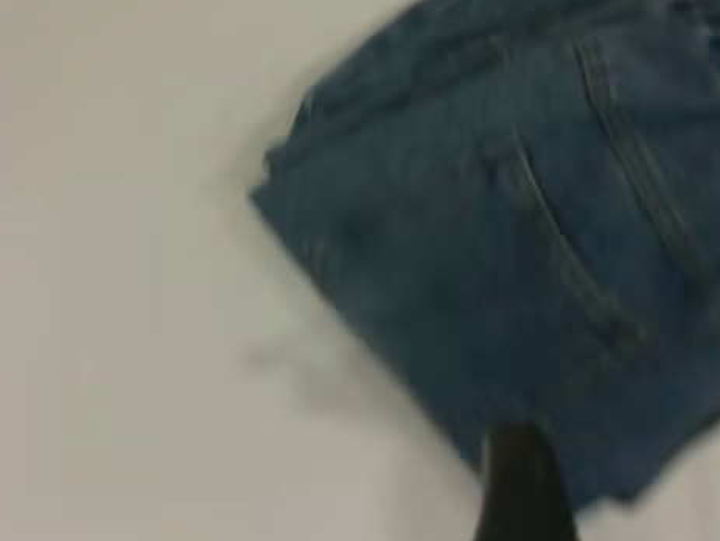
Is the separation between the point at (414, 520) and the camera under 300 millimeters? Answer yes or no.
no
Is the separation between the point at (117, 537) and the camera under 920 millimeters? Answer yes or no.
yes
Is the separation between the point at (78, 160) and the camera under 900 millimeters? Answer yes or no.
yes
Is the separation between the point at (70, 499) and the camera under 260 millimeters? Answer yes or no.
no
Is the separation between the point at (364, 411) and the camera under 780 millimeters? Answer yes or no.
yes
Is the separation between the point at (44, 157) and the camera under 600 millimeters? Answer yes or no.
yes
